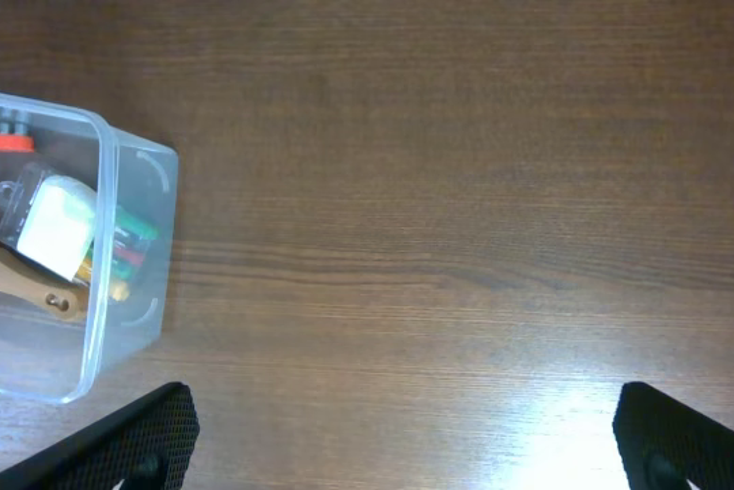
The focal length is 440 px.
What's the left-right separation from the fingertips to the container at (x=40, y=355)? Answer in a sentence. The horizontal offset in the image from the tool tip to the container at (x=40, y=355) is 31.6 cm left.
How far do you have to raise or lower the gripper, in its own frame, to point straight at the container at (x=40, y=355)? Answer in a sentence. The gripper's vertical error to the container at (x=40, y=355), expressed in its own frame, is 17.6 cm down.
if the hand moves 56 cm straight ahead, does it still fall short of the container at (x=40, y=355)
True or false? false
